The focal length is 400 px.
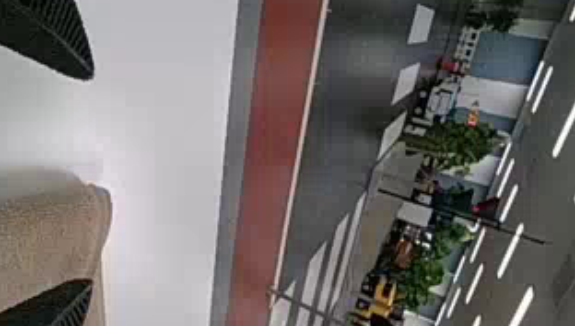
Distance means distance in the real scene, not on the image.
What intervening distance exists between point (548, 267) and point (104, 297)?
6.875 m

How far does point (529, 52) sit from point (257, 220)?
46.774 feet

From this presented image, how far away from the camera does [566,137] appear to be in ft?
24.217

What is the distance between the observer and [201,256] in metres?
0.509

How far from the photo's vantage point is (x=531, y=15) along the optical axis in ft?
43.624

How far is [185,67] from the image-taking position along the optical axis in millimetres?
372

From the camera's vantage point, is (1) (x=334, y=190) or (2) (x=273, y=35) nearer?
(2) (x=273, y=35)

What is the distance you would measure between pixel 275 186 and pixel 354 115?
1948 millimetres

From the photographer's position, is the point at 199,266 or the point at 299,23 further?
the point at 299,23

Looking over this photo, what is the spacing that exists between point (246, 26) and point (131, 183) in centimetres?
179.8

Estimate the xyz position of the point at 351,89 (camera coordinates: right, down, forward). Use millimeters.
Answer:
(638, -752, 4200)

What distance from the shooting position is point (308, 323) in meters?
5.780

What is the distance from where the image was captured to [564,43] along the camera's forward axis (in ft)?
35.572

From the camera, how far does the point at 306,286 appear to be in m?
4.935

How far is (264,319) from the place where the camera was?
3.749m

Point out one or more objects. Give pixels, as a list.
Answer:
- towel (6, 245)

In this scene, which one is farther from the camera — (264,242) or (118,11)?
(264,242)

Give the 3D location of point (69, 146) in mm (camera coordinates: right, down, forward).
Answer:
(-169, -13, 294)
